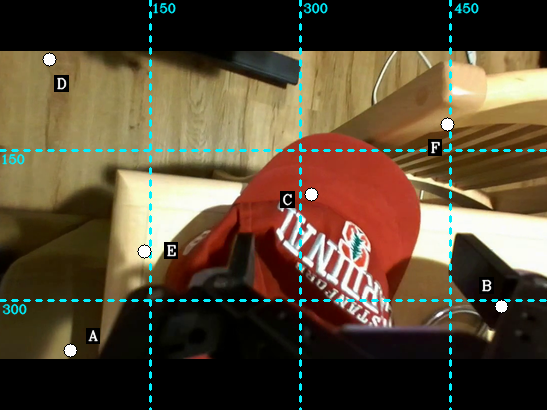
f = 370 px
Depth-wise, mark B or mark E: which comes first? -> mark B
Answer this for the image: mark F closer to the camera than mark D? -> yes
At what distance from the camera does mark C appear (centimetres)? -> 28.9
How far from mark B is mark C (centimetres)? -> 17.6
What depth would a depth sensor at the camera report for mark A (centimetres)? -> 33.1
